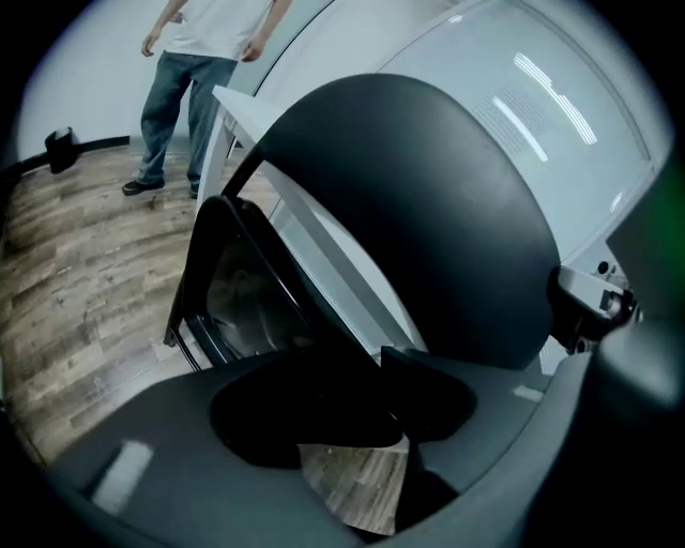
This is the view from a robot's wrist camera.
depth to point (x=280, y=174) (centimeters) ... 22
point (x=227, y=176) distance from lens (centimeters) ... 109
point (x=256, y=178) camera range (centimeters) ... 109
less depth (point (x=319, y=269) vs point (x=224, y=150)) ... point (x=224, y=150)
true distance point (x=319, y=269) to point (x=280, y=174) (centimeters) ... 84
